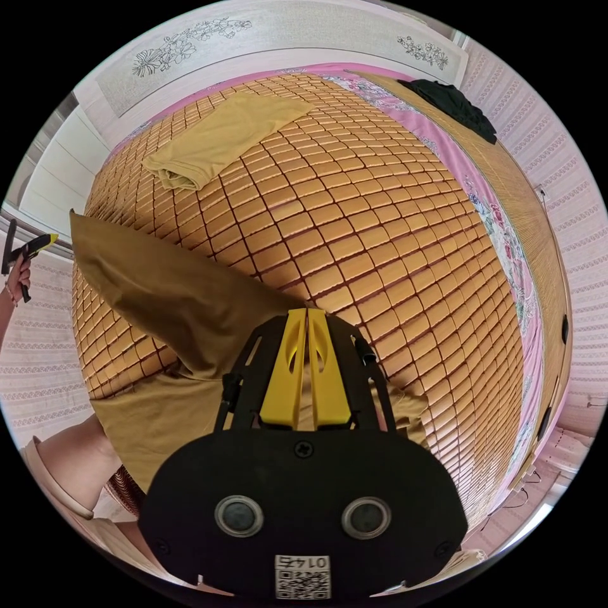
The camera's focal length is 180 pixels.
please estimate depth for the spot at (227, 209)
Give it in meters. 0.186m.
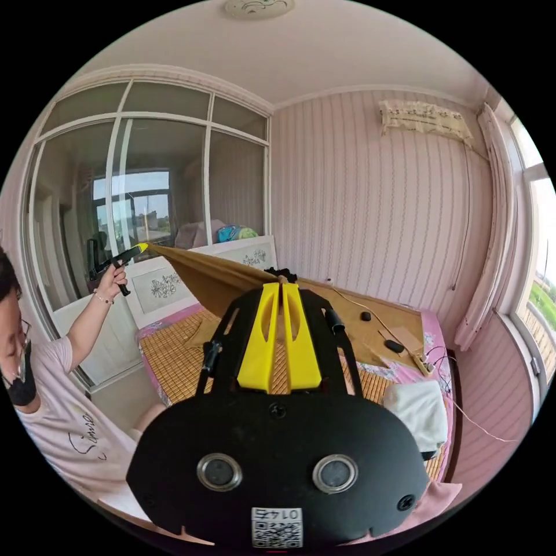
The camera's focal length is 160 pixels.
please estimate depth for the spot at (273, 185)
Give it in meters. 1.847m.
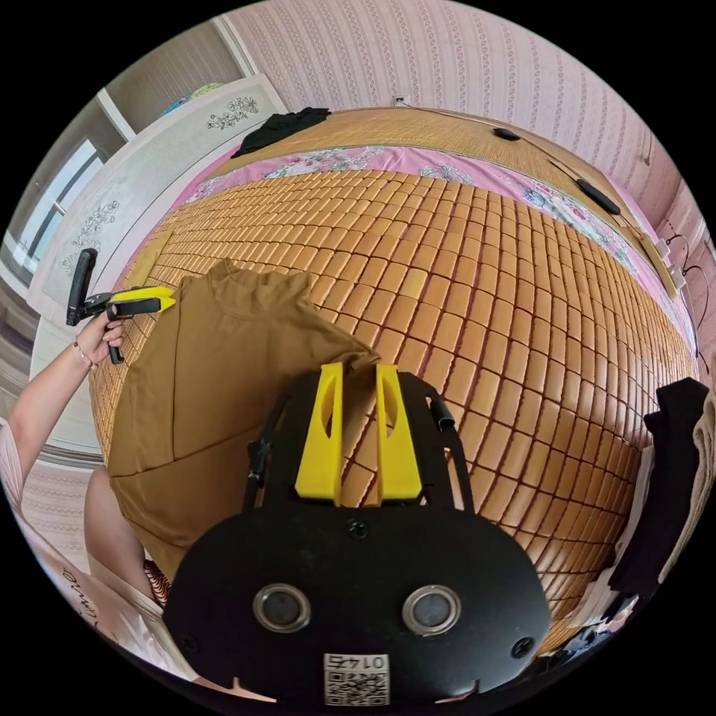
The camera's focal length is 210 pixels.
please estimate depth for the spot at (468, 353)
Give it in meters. 0.159m.
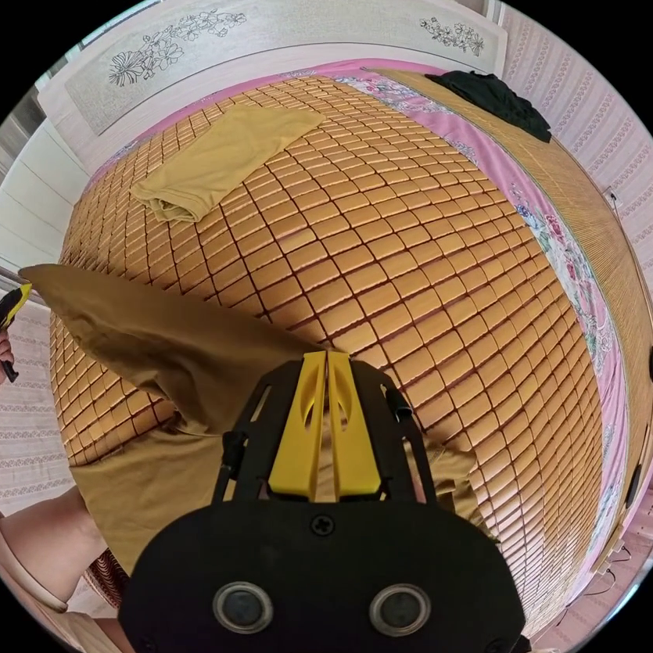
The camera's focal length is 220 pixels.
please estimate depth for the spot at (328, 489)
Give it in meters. 0.163m.
